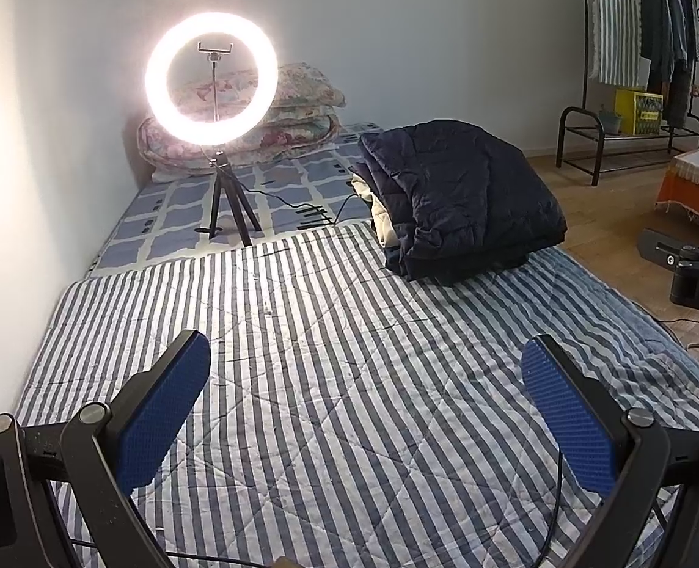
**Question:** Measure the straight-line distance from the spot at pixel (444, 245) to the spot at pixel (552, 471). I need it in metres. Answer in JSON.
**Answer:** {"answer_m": 0.331}

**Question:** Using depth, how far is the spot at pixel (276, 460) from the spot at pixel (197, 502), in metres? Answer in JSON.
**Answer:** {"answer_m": 0.101}

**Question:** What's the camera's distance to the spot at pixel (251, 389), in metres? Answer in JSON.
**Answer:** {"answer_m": 0.451}

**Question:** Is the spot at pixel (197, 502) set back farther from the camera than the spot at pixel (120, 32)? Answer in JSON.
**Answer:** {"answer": false}

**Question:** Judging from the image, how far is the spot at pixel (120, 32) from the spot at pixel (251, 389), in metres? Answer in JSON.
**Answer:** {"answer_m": 1.238}

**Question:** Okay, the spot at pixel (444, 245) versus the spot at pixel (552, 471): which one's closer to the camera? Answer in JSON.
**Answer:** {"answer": "spot at pixel (552, 471)"}

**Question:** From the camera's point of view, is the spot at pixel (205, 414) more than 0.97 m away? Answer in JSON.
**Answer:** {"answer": false}

